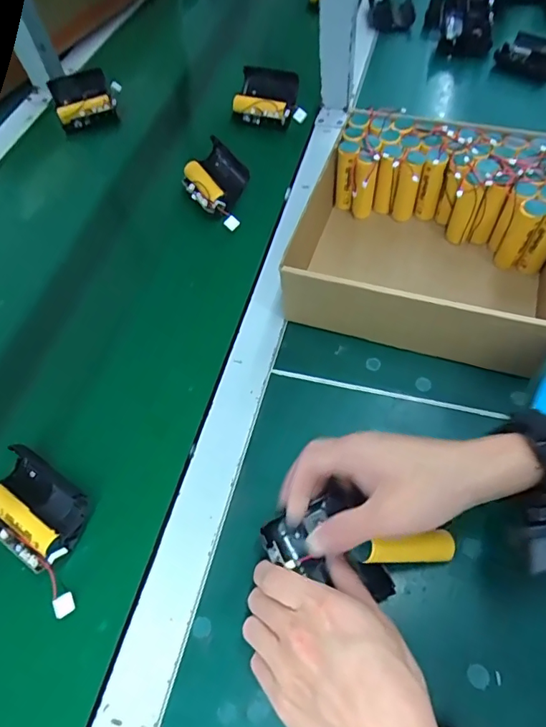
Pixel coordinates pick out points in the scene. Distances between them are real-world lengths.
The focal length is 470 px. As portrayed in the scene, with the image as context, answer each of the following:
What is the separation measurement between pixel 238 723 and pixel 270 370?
259 mm

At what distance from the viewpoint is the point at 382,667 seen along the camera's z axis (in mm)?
252

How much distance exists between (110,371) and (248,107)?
389 millimetres

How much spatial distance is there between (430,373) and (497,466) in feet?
0.489

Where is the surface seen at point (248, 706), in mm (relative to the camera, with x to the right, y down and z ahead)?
(-16, 222, 305)

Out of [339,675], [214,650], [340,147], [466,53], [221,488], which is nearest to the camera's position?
[339,675]

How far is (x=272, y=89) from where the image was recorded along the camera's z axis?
0.630 m

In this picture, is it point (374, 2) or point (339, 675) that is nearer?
point (339, 675)

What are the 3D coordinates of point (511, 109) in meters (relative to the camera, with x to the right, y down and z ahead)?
(0.352, -0.375, 0.696)

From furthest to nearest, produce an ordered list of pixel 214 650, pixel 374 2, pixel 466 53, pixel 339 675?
pixel 374 2 → pixel 466 53 → pixel 214 650 → pixel 339 675

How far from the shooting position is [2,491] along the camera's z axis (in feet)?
1.205

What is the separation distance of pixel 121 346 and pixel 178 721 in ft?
1.180

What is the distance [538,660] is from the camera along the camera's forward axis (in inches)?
12.03

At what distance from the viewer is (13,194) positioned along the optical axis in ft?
2.370

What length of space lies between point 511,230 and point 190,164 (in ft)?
1.175

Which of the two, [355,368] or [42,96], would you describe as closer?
[355,368]

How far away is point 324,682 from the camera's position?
0.840 feet

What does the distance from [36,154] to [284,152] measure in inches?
15.17

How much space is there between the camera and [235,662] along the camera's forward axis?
31.9 centimetres

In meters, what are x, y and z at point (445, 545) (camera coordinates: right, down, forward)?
(0.121, 0.128, 0.331)

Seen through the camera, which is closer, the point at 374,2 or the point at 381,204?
the point at 381,204

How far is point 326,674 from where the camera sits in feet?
0.846

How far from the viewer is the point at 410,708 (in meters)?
0.241
